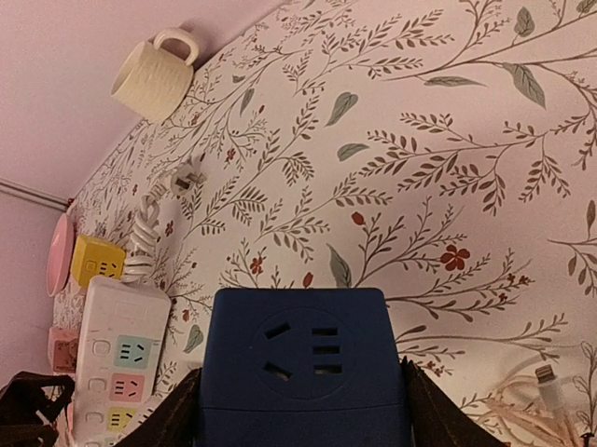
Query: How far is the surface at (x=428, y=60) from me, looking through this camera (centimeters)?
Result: Estimated at 18.6 centimeters.
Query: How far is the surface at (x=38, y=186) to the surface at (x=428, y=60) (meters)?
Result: Straight line: 0.936 meters.
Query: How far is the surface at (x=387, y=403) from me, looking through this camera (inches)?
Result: Its depth is about 3.0 inches.
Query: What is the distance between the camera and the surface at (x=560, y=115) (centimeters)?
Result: Roughly 12.7 centimeters.
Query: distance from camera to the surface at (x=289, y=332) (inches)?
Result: Maybe 3.6 inches.
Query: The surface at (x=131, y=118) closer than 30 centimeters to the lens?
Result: no
